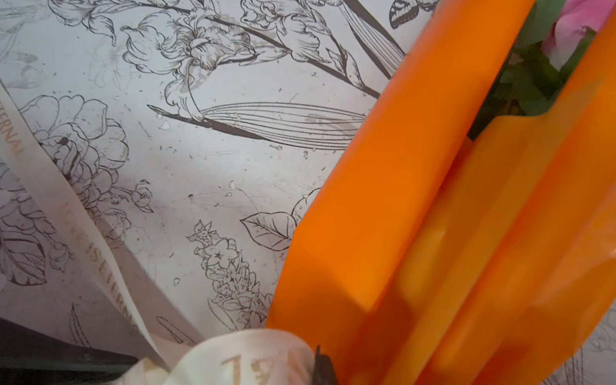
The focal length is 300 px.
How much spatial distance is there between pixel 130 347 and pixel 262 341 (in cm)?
15.1

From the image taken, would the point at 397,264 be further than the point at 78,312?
No

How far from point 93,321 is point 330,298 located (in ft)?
0.528

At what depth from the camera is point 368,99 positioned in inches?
9.52

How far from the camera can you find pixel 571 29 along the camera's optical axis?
0.175 metres

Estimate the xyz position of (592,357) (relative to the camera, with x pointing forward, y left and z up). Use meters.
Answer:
(0.180, -0.173, -0.094)

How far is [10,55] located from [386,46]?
12.36 inches

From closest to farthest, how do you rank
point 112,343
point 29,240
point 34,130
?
1. point 112,343
2. point 29,240
3. point 34,130

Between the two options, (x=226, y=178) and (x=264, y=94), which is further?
(x=264, y=94)

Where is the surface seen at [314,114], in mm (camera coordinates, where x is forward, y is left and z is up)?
(238, -5, 57)

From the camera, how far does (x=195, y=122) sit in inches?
9.30

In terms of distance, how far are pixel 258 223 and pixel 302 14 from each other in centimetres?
17.9

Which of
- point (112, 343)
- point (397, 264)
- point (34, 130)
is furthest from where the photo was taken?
point (34, 130)

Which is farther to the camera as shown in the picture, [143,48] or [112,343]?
[143,48]

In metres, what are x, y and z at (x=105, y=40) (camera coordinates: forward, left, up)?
(0.263, 0.171, 0.120)

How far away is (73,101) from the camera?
0.798 feet

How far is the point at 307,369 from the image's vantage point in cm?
8.2

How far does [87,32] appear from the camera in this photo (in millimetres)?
266

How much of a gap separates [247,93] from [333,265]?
166 mm

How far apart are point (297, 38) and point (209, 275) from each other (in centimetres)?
19.2

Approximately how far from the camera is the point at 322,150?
227 millimetres

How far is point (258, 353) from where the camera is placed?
78 millimetres

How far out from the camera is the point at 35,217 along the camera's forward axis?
0.697 ft
